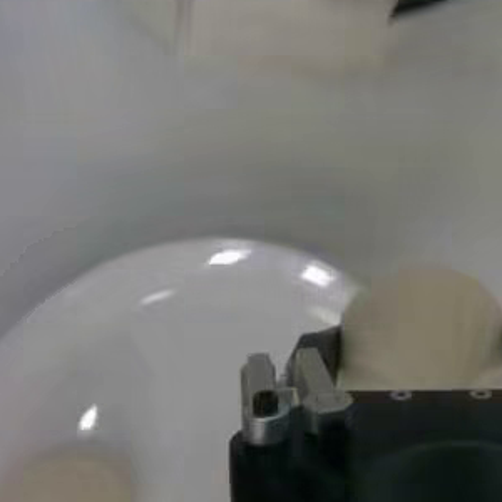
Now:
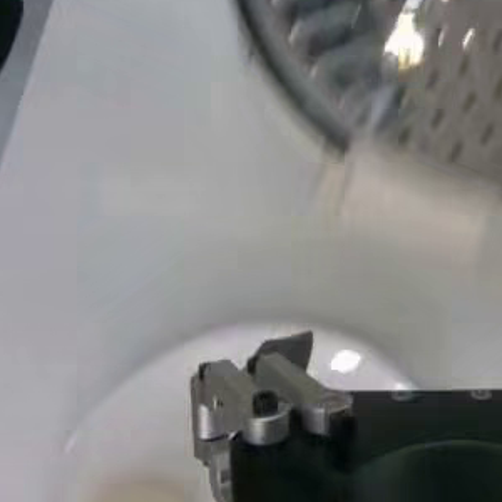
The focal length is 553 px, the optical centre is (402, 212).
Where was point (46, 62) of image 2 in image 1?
out of view
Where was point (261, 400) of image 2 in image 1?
on the gripper
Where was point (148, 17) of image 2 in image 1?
out of view
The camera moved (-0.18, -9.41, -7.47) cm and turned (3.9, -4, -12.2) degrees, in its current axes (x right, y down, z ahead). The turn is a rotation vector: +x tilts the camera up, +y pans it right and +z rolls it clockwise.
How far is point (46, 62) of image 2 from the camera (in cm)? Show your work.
In image 1: out of view, so can't triangulate
Depth by eye: about 41.7 cm
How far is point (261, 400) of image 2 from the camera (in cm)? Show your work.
In image 1: it moves with the camera, so can't triangulate
Depth by eye: about 15.1 cm
